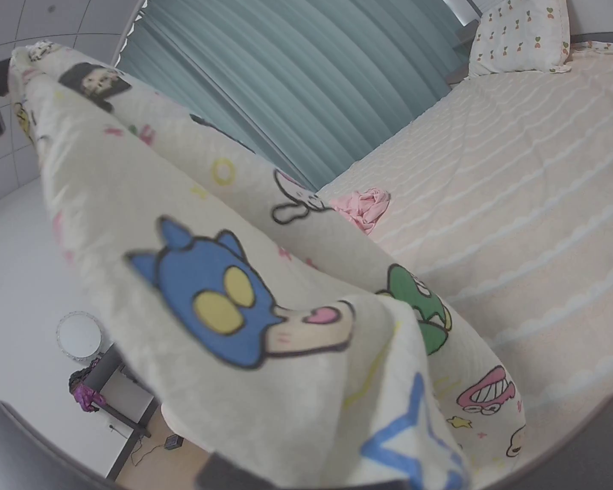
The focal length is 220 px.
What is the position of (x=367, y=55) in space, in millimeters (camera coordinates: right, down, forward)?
(430, -1283, 1167)

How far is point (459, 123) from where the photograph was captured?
0.608m

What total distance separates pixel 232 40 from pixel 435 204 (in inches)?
74.31

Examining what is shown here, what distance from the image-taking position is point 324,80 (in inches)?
52.58

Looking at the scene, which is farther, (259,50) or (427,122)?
(259,50)

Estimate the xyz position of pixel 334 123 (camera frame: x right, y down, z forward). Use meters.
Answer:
(0.217, -0.903, 1.510)

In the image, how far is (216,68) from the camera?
139.0 centimetres

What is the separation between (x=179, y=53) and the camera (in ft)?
4.358

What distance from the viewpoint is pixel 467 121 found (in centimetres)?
56.8

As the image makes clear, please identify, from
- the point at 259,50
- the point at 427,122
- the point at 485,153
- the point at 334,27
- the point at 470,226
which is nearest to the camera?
the point at 470,226

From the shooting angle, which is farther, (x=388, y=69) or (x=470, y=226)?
(x=388, y=69)

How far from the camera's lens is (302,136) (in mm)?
1617

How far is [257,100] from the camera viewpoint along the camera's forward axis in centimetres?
150.4

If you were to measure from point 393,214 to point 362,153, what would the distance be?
1227 mm

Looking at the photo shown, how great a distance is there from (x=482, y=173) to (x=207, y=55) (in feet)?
6.764

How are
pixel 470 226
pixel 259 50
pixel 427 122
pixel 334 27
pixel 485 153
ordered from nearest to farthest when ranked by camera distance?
pixel 470 226, pixel 485 153, pixel 427 122, pixel 334 27, pixel 259 50

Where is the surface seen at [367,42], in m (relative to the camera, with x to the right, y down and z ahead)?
(0.427, -1.356, 1.115)

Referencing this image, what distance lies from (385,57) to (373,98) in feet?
0.989

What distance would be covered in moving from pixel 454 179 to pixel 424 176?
0.421ft

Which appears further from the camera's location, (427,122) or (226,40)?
(226,40)

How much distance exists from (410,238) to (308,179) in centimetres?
151.0

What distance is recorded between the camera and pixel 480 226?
0.306 metres

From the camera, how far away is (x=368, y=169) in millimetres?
1036
